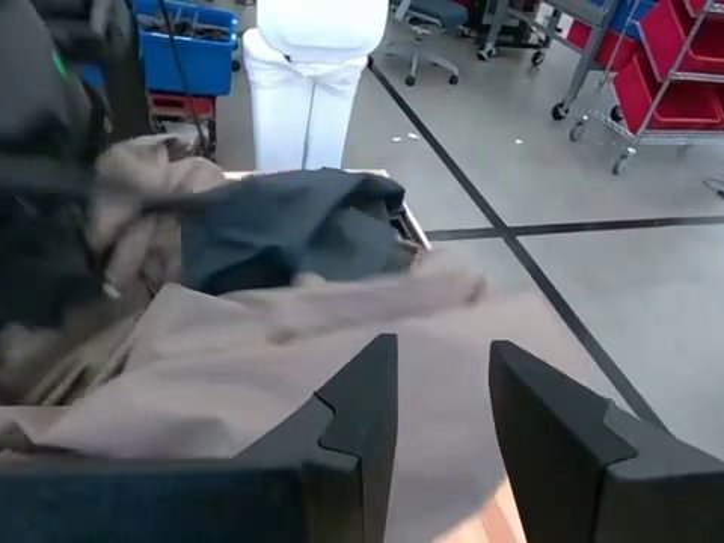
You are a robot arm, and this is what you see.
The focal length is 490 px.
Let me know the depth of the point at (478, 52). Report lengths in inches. 163.0
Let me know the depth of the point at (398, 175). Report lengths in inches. 96.2
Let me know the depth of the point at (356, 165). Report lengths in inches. 96.8
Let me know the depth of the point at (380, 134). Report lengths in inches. 108.3
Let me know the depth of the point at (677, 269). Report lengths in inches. 84.9
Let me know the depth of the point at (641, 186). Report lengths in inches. 107.9
